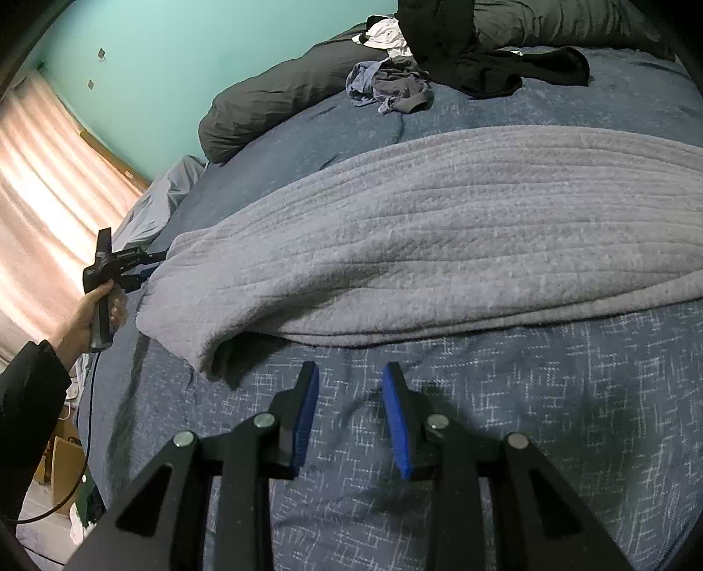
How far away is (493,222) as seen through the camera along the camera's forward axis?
139mm

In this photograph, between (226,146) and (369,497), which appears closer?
(369,497)

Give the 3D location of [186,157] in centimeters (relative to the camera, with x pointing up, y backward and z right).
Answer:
(70.5, -100.8, -80.7)

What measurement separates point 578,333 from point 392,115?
0.409 m

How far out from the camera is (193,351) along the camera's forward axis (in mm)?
198

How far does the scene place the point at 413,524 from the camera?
0.101 metres

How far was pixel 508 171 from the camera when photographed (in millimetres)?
159

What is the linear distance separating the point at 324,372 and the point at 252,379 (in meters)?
0.075

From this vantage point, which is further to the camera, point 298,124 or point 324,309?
point 298,124

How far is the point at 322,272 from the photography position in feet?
0.566

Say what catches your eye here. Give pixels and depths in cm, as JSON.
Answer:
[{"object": "bedspread", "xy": [527, 417], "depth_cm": 10.4}, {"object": "grey blanket", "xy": [440, 229], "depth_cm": 15.2}]

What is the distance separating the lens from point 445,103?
1.016 ft

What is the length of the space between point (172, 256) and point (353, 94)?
19.29 inches

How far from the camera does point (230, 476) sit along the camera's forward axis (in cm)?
5.3

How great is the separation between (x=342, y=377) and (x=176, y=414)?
227mm

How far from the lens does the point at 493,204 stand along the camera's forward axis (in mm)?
149

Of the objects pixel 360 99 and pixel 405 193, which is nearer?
pixel 405 193

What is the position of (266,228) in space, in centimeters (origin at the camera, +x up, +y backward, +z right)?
(8.0, -28.5, -9.4)
